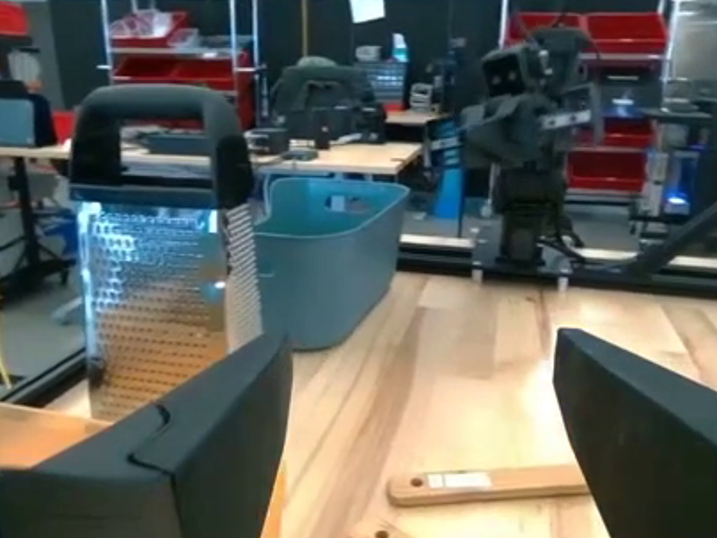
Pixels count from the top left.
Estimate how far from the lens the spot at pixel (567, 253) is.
approximately 0.76 metres
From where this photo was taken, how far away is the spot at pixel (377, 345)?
approximately 0.57 metres
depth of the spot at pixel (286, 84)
approximately 3.36 metres
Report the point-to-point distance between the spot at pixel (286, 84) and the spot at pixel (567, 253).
approximately 2.89 metres
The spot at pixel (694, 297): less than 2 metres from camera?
yes
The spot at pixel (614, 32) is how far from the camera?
approximately 4.16 metres
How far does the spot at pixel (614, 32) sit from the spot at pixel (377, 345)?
approximately 4.45 metres
